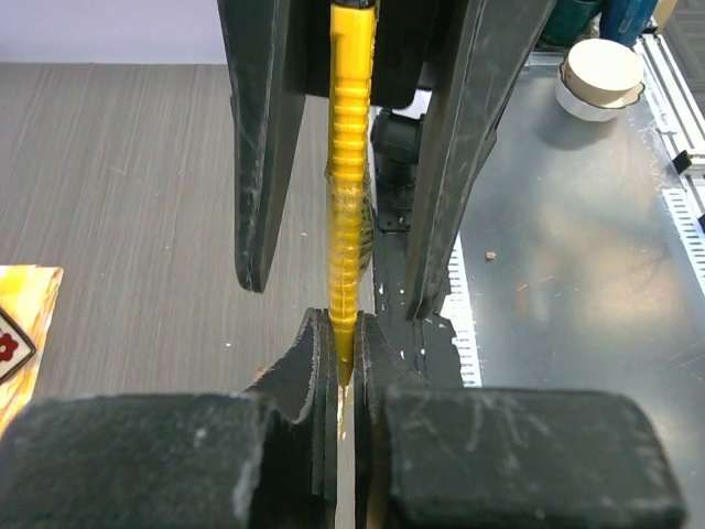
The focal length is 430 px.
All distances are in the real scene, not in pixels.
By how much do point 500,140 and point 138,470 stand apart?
2.516 ft

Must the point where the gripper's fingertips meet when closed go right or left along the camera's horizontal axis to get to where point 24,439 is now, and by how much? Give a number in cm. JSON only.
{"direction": "left", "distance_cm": 2.1}

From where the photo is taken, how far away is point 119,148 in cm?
68.8

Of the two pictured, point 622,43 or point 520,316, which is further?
point 622,43

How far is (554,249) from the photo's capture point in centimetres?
62.9

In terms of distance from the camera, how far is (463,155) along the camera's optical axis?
3.71 inches

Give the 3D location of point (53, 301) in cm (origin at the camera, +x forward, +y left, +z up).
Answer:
(56.9, 39.9, -4.6)

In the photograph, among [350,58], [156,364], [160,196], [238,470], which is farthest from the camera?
[160,196]

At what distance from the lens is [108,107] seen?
2.382 ft

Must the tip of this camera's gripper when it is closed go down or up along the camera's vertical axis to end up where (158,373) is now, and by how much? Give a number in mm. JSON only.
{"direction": "down", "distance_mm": 114}

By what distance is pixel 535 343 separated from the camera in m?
0.566

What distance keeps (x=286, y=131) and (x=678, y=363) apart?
650 mm

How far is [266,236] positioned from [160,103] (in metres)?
0.752

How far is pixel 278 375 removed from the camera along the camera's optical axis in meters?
0.089

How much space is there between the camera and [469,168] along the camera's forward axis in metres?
0.095

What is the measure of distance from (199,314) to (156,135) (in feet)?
1.080

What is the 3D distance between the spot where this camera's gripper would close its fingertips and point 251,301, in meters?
0.453

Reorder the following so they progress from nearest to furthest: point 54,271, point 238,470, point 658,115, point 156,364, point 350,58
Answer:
1. point 238,470
2. point 350,58
3. point 156,364
4. point 54,271
5. point 658,115

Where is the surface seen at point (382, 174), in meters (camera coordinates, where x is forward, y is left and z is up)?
(0.645, -0.043, 0.137)

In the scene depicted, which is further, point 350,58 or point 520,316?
point 520,316

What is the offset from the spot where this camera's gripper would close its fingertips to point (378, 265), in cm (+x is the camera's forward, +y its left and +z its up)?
(46.1, -3.8, 2.1)

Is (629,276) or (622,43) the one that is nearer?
(629,276)

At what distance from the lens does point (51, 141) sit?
27.19 inches

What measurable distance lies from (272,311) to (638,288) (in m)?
0.512

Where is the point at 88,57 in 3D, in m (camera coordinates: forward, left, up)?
(0.780, 0.483, 0.381)

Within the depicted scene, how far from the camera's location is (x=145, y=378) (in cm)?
53.2

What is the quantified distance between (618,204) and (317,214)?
1.530ft
